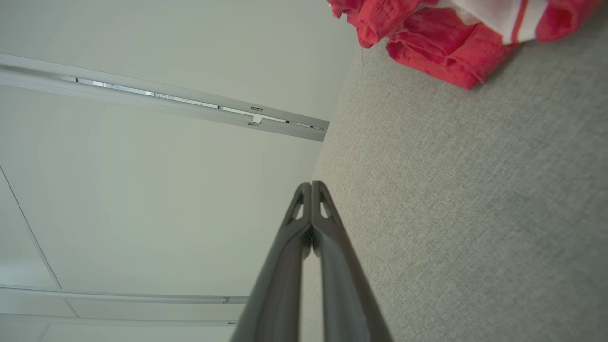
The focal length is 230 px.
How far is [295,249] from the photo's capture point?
0.07 m

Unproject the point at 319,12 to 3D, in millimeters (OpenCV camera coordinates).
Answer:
(38, -396, 586)

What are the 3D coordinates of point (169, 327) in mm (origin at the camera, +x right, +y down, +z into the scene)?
(-658, 772, 1112)

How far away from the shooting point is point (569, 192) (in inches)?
3.74

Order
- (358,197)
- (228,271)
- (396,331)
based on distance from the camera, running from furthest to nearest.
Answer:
(228,271)
(358,197)
(396,331)

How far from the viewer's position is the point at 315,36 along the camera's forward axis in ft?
2.02

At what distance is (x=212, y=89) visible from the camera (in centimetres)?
64.8

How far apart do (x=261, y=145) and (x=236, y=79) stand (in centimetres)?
21.4

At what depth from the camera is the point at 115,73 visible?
1.889 feet

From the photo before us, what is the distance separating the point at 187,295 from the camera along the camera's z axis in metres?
1.14

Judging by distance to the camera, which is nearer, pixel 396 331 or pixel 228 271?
pixel 396 331

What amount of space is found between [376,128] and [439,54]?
0.09 metres

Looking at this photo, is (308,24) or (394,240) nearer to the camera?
(394,240)

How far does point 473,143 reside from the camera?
0.14m

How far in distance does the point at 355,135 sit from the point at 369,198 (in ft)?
0.28

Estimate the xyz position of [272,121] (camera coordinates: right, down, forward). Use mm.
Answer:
(-99, -148, 730)

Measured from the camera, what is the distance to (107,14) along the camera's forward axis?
1.658 feet

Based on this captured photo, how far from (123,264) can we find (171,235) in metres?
0.27

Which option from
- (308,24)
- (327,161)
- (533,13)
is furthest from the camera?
(308,24)

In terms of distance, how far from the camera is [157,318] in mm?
1130

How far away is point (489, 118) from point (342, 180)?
0.18 meters

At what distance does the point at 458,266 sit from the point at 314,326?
25.2cm

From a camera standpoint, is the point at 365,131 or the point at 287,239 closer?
the point at 287,239
